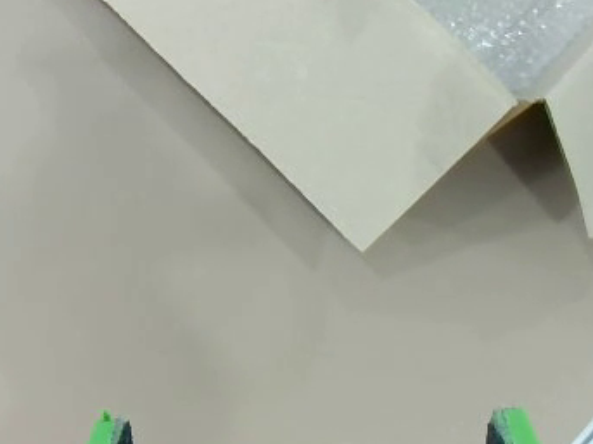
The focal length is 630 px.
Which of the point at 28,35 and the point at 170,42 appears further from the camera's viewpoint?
the point at 28,35

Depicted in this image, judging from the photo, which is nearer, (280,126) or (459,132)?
(459,132)

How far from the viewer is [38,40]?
418 mm

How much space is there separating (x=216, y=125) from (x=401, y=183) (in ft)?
0.443

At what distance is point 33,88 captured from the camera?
0.413 metres

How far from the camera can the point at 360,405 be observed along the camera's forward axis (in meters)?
0.394

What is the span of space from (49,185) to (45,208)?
0.016m

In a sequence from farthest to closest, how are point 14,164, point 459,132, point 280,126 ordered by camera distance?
point 14,164 > point 280,126 > point 459,132

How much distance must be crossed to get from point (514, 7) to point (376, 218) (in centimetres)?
20.2

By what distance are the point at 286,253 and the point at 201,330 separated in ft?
0.244

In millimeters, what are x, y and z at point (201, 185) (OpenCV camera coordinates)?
(-62, -24, 409)

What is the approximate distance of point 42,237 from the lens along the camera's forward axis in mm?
399

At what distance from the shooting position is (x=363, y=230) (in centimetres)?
37.2

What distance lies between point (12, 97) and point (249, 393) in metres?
0.265

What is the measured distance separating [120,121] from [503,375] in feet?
1.025

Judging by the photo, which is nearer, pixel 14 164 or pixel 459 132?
pixel 459 132

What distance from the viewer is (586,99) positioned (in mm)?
327

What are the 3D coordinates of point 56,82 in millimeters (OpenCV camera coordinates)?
(-169, -100, 414)

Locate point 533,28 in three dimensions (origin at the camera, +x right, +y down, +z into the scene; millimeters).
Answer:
(171, -141, 417)

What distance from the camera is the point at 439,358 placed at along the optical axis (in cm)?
40.0

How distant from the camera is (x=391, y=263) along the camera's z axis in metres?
0.408

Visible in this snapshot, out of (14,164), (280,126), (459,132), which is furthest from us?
(14,164)

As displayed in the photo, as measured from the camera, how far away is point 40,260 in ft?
1.303
